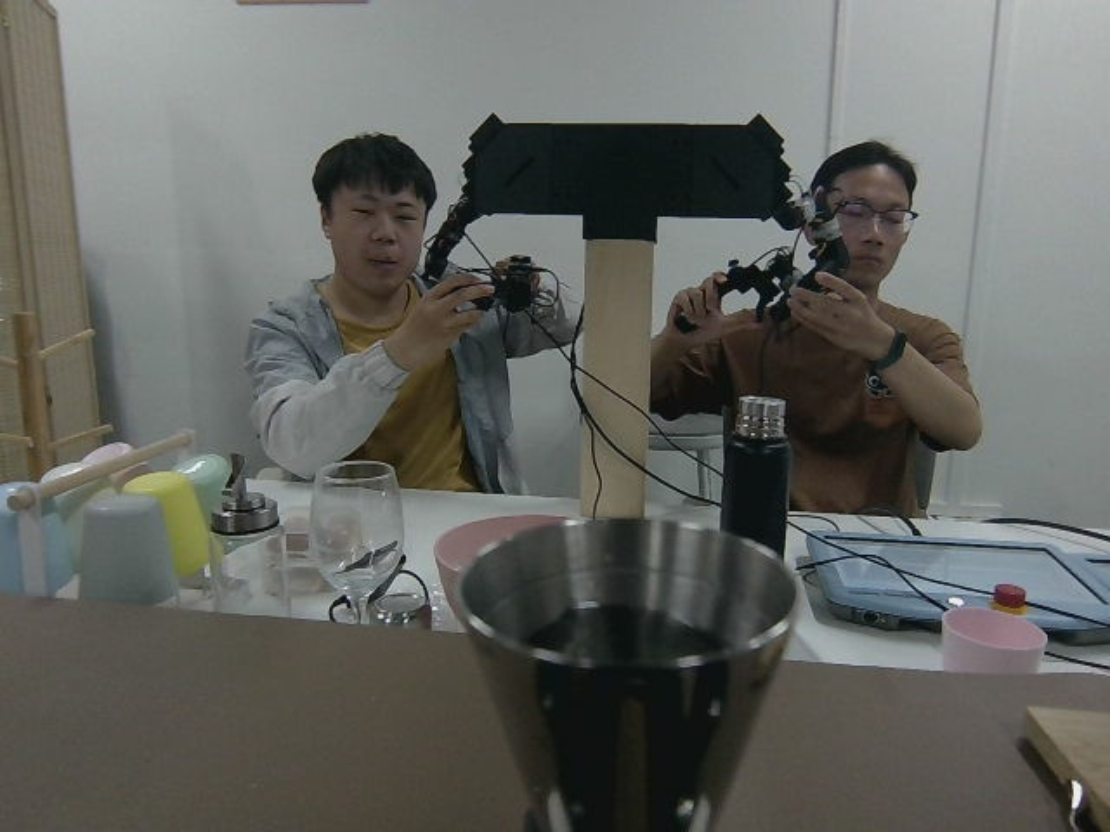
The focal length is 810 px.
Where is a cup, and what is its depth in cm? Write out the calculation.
Position in the image: (984, 640)
Edges: (942, 640), (1046, 640)
Apparent size = 1046 - 942 = 104 px
Real size ≈ 8.1 cm
Depth = focal length * real size / apparent size = 810 * 8.1 / 104 = 63.1 cm
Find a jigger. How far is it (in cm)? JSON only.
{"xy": [611, 689], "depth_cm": 16.5}
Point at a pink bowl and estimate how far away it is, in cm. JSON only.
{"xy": [460, 545], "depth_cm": 80.0}
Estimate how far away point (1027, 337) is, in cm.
231.9
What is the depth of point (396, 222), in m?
1.267
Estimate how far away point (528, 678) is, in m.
0.180
